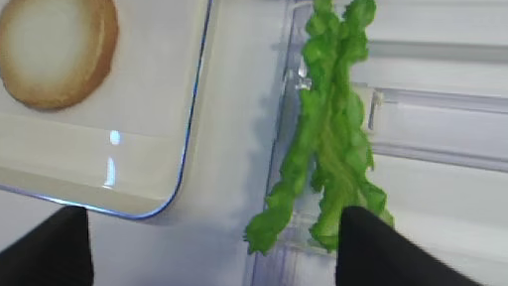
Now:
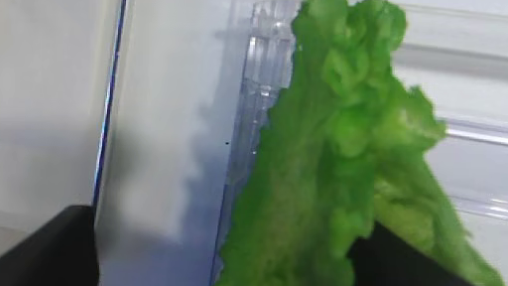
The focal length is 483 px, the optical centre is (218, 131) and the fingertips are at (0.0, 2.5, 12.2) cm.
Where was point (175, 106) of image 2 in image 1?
[242, 99]
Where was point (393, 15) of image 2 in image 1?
[366, 3]
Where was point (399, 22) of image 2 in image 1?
[370, 7]
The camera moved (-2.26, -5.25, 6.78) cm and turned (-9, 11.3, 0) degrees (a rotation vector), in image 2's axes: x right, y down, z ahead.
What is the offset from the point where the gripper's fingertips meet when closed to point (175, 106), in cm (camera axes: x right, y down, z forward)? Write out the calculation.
Same point in image 1: (242, 99)
Lens distortion: small
Without the rotation = (242, 99) rotated by (9, -11.3, 0) degrees = (145, 20)
Shift in y = 20 - 106 = -86 px
Pixels from centre = 20 - 131 = -111 px
Depth = (focal length * move down - pixels from centre * move ahead) / shift = (483 * (-5.25) - (-111) * 6.78) / (-86) = (-2535.75 - (-752.58)) / (-86) = -1783.17 / (-86) = 20.7 cm
Right of the camera = (x - centre x) * depth / focal length = (175 - 218) * 20.7 / 483 = -1.8 cm
Down from the camera = (y - centre y) * depth / focal length = (106 - 131) * 20.7 / 483 = -1.1 cm
Offset = (right, down, depth) - fingertips = (-1.8, -1.1, 20.7) - (0.0, 2.5, 12.2) = (-1.8, -3.6, 8.5) cm
Between the fingers? no
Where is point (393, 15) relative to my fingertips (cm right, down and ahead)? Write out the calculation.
Same point in image 1: (366, 3)
Lens distortion: small
Without the rotation = (366, 3) rotated by (9, -11.3, 0) degrees = (272, -75)
Shift in x = 272 - 393 = -121 px
Pixels from centre = 272 - 218 = 54 px
Depth = (focal length * move right - pixels from centre * move ahead) / shift = (483 * (-2.26) - 54 * 6.78) / (-121) = (-1091.58 - 366.12) / (-121) = -1457.7 / (-121) = 12.0 cm
Right of the camera = (x - centre x) * depth / focal length = (393 - 218) * 12.0 / 483 = 4.3 cm
Down from the camera = (y - centre y) * depth / focal length = (15 - 131) * 12.0 / 483 = -2.9 cm
Offset = (right, down, depth) - fingertips = (4.3, -2.9, 12.0) - (0.0, 2.5, 12.2) = (4.3, -5.4, -0.2) cm
Between the fingers? no
